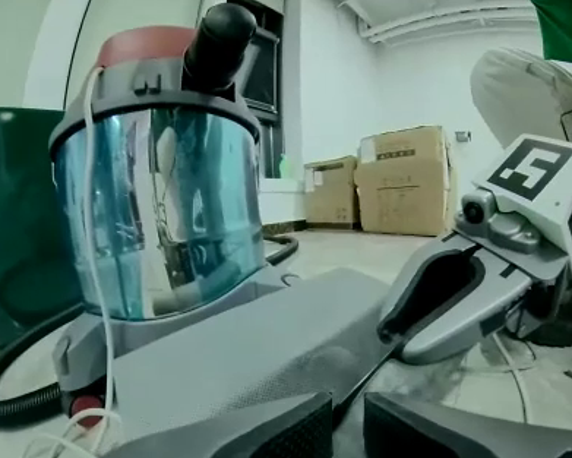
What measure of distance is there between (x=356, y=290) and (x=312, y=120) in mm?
2001

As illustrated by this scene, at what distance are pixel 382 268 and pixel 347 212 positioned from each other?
0.976 metres

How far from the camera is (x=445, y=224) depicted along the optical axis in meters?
1.068

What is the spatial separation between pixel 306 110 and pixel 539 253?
209.7cm

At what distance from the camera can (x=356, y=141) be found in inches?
93.26

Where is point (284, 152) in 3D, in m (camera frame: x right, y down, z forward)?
(-0.028, -0.678, 2.041)

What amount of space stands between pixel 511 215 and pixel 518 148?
0.061 m

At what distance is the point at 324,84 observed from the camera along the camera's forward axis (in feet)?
6.691

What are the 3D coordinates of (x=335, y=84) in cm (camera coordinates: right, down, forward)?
(42.1, -150.3, 215.1)

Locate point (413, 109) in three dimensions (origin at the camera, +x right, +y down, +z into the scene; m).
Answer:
(1.448, -1.582, 2.404)

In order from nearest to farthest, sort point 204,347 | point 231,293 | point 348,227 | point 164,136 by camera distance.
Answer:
point 204,347 → point 164,136 → point 231,293 → point 348,227

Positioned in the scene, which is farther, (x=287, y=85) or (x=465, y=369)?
(x=287, y=85)

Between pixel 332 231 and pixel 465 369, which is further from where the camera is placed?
pixel 332 231

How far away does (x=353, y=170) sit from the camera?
1484 mm

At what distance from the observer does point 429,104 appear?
2.260m

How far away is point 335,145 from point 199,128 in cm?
210.6

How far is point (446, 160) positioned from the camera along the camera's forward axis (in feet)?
3.478

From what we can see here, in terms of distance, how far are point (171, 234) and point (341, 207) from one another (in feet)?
4.741

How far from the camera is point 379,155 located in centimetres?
131.8

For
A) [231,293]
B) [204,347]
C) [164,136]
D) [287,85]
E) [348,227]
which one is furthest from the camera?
[287,85]

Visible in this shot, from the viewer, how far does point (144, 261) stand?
22.5cm

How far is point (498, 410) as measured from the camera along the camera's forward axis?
0.098 m

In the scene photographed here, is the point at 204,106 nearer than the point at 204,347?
No
